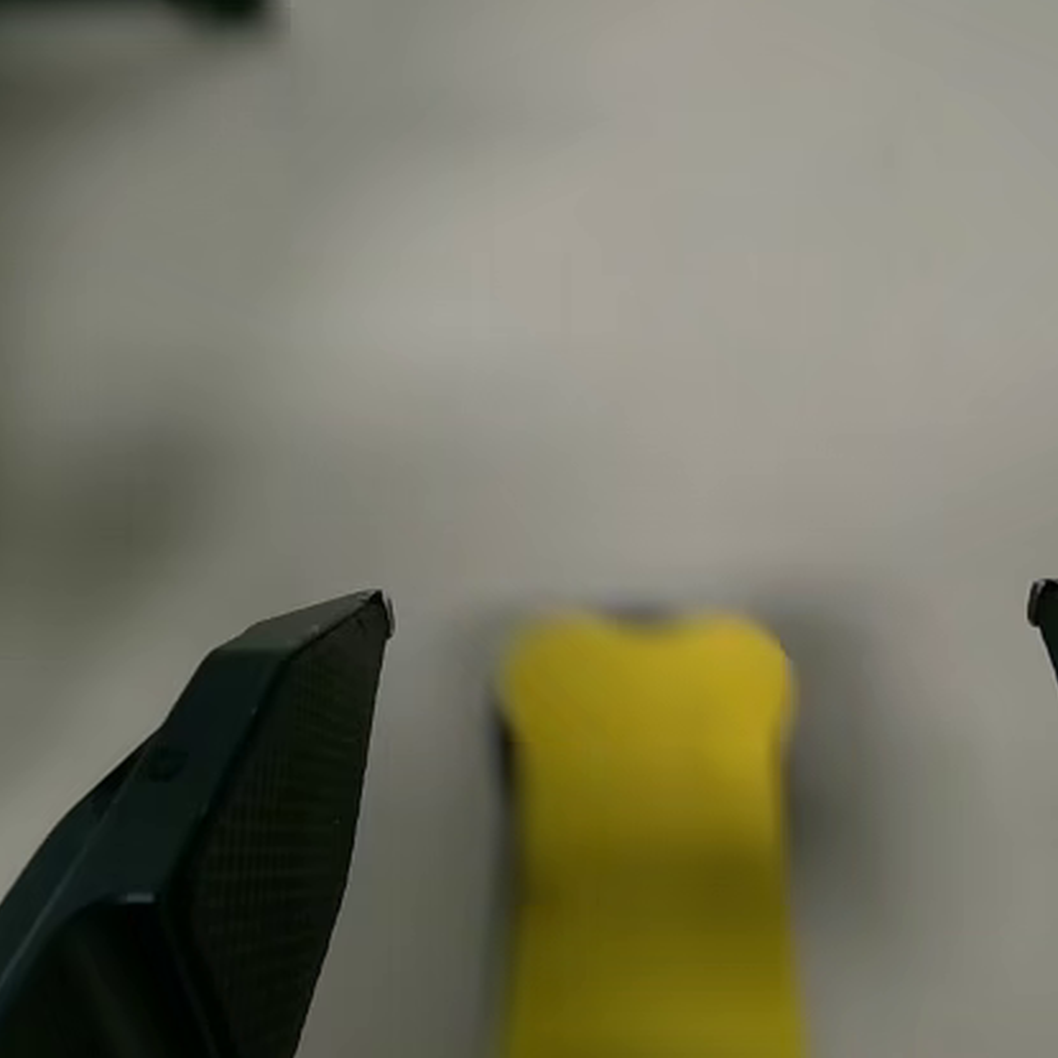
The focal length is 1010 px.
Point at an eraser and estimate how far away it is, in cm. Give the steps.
Location: (648, 855)
Edges: (508, 880), (786, 880)
Size in pixels = 786 - 508 = 278 px
Actual size ~ 3.4 cm
Depth = focal length * actual size / size in pixels = 1010 * 3.4 / 278 = 12.4 cm
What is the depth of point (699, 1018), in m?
0.114
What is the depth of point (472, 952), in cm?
12.4
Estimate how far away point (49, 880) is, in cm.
6.0
